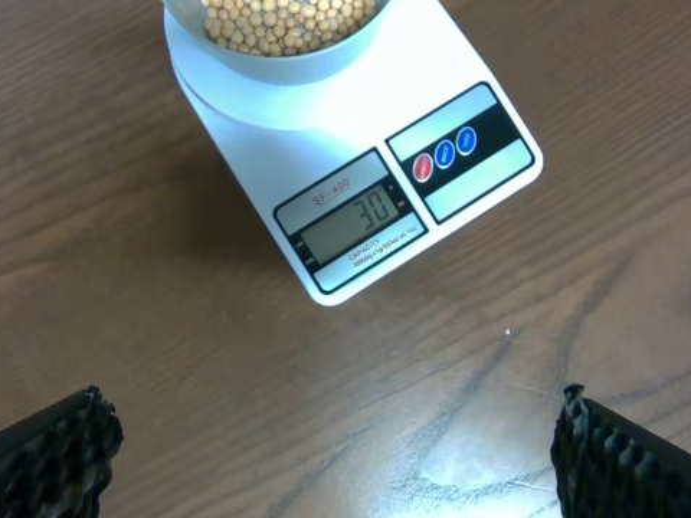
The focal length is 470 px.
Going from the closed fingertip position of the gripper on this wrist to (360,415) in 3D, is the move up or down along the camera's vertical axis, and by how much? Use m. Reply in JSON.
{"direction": "down", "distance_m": 0.052}

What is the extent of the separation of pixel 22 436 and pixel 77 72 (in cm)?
28.6

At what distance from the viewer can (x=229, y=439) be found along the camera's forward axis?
0.256m

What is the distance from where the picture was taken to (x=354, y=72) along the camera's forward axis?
0.246 m

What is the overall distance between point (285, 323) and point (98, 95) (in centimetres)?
18.4

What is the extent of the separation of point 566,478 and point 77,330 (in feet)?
0.860

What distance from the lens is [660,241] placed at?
0.269 metres

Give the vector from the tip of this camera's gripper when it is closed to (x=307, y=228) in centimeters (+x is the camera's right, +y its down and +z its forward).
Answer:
(-1.8, -5.1, 15.8)

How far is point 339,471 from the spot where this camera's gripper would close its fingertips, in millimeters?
177

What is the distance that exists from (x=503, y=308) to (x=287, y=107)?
16.2 cm

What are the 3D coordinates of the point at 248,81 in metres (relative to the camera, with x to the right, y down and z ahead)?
(-0.051, -0.092, 0.242)

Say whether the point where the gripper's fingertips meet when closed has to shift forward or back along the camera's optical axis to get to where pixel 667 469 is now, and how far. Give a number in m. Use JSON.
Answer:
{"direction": "back", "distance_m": 0.027}

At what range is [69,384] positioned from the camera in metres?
0.261

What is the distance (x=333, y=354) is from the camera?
0.262 m

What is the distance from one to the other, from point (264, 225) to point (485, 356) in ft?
0.480

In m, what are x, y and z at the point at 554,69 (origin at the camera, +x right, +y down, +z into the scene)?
(0.128, -0.115, 0.285)

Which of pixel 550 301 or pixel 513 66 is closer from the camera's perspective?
pixel 550 301

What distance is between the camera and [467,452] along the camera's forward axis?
254 millimetres

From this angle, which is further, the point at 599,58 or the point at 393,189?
the point at 599,58

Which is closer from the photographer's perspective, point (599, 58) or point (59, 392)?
point (59, 392)

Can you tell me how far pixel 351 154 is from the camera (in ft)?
0.840

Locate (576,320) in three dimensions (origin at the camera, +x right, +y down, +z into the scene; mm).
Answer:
(130, 34, 263)

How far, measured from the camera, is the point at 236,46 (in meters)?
0.234

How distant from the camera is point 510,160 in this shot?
10.24 inches

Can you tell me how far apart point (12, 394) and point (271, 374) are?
0.149 m
